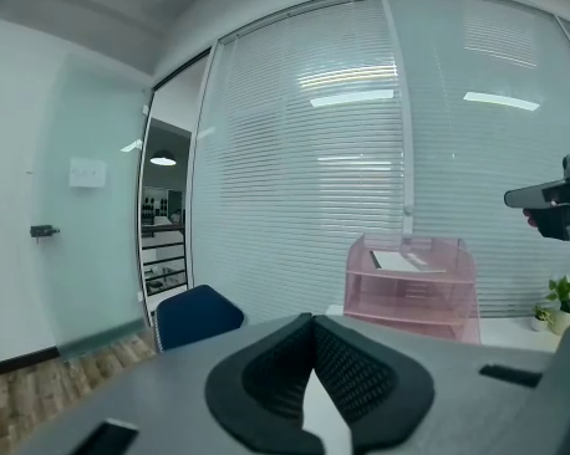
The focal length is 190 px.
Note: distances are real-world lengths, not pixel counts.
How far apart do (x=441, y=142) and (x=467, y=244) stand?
375 millimetres

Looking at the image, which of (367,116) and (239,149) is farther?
(239,149)

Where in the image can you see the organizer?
(411, 289)

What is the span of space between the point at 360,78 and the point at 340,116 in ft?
0.656

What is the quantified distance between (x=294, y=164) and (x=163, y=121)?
2091 millimetres

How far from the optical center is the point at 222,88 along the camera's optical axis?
3.255 ft

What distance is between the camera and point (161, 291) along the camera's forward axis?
194.6 cm

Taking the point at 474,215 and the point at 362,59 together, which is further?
the point at 362,59

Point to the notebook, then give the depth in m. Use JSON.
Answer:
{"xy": [406, 260], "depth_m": 0.394}

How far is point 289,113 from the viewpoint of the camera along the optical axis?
78.1cm

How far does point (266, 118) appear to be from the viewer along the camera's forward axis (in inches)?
32.96

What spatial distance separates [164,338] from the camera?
53.7 cm

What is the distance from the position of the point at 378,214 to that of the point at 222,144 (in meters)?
0.865

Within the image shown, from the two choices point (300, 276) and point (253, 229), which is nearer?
point (300, 276)

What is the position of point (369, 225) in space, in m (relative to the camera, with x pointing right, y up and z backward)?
(0.300, 0.007, -0.628)

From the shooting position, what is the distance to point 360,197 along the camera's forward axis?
64.3 cm

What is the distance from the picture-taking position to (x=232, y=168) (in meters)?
0.929

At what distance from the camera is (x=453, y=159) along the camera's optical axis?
0.474 metres

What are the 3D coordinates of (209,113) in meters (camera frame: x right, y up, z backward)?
(-0.474, 0.687, -1.026)
